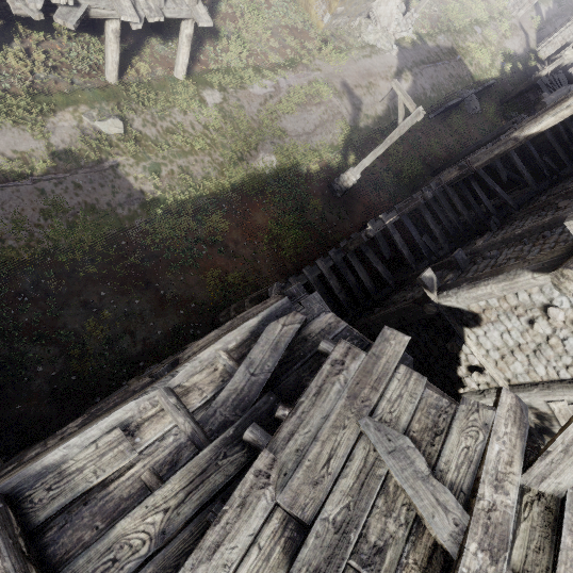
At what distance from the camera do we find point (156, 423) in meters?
4.16

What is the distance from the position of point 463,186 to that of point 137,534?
12356 mm

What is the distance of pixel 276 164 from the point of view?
13771 mm

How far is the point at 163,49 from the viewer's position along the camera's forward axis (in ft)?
44.0

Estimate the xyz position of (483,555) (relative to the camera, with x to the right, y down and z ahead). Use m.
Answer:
(1.76, 2.41, 3.03)

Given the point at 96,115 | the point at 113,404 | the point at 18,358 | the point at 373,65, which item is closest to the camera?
the point at 113,404

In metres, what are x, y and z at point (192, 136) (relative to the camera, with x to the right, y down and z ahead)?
(-3.41, -5.44, 12.41)

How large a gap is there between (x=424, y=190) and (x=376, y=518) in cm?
1049

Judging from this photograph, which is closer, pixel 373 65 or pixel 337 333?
pixel 337 333

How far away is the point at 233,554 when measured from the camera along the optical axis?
3.06 m

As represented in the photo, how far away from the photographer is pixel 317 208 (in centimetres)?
1421

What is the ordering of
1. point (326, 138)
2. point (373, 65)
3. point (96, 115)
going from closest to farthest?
point (96, 115) → point (326, 138) → point (373, 65)

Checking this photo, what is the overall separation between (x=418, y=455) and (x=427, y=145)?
65.3 feet

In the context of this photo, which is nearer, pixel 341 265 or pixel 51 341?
pixel 51 341

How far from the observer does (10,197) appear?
29.8ft

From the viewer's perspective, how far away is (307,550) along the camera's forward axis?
3022mm

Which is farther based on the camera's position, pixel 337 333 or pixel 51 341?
pixel 51 341

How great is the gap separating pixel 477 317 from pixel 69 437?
7.55 metres

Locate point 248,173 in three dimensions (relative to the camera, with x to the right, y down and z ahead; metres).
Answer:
(-1.44, -4.37, 13.10)

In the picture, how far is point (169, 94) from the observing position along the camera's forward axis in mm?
12544

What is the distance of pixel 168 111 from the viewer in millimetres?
12261

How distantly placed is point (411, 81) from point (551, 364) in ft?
64.2

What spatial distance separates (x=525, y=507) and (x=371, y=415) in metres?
1.68
